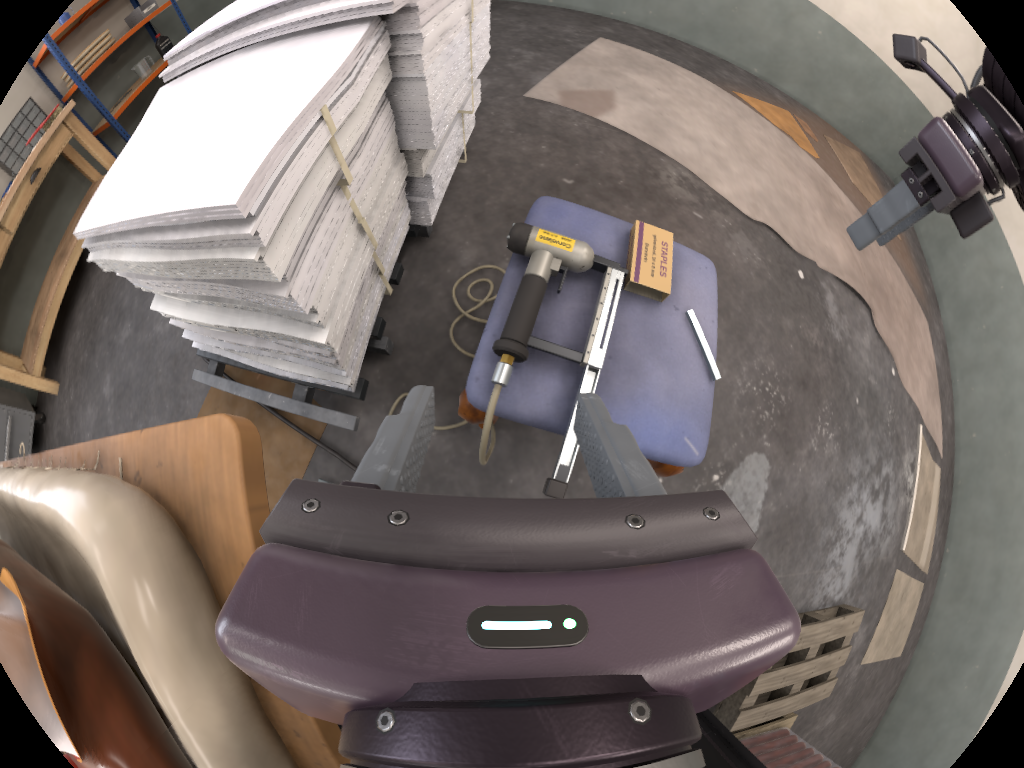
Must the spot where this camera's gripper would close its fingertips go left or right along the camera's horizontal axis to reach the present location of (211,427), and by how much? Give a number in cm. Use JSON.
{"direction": "left", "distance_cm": 12.7}

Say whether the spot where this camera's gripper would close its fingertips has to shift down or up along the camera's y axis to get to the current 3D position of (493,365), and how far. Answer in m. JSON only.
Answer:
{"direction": "up", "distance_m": 0.035}

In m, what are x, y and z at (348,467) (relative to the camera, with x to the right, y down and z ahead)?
(-0.437, 0.223, 0.852)

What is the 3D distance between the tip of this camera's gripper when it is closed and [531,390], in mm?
287

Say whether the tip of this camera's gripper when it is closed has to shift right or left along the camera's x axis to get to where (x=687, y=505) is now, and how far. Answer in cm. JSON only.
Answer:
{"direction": "right", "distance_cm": 4.5}

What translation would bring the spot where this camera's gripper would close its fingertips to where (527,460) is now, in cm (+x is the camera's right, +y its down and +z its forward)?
(4.2, 18.4, 71.8)

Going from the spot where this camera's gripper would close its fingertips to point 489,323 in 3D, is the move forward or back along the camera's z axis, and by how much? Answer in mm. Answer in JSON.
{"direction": "forward", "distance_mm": 309}

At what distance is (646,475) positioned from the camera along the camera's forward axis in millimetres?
104

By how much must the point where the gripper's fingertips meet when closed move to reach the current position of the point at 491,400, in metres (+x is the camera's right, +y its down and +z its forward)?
(-0.021, 0.008, 0.254)

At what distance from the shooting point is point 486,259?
3.253 feet

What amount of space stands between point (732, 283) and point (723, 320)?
16.8cm

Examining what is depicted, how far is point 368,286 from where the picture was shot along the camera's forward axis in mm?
679

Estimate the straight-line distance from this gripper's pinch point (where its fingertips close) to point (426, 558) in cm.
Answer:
10.8

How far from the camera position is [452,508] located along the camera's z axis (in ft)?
0.23

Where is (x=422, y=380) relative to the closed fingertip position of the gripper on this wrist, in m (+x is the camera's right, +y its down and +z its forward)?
(-0.234, -0.021, 0.746)

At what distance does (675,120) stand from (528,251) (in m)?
1.51

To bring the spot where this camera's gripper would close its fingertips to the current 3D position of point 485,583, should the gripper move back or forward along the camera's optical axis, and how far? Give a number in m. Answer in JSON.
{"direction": "back", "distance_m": 0.110}

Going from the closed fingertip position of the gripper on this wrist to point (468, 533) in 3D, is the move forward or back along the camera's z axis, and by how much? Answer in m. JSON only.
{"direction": "back", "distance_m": 0.099}

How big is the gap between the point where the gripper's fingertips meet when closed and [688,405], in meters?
0.39

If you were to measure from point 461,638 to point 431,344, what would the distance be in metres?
0.92
